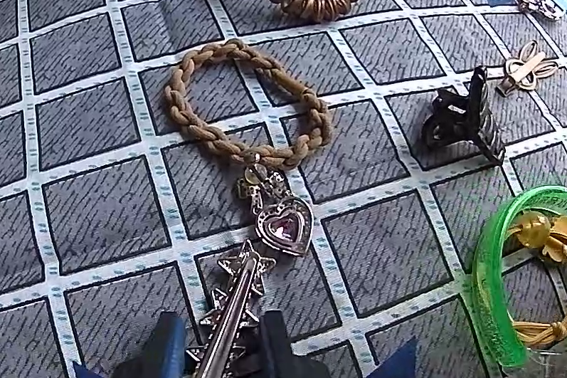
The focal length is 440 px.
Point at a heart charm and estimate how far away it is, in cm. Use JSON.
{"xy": [286, 221], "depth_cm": 13.5}
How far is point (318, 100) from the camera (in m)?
0.146
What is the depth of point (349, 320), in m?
0.126
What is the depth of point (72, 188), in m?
0.143
